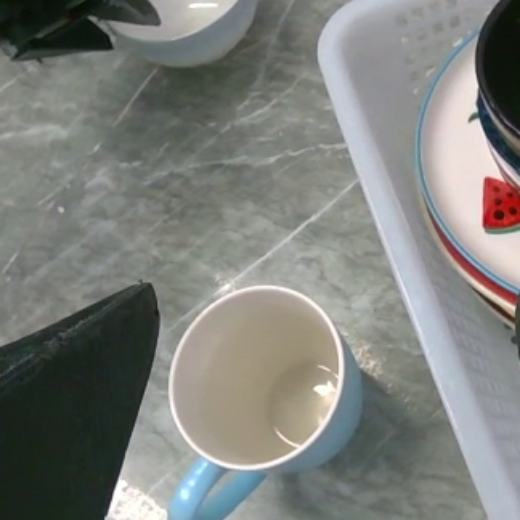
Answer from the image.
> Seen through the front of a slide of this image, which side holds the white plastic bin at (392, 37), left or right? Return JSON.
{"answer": "right"}
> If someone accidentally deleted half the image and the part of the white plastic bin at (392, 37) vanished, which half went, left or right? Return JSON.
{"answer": "right"}
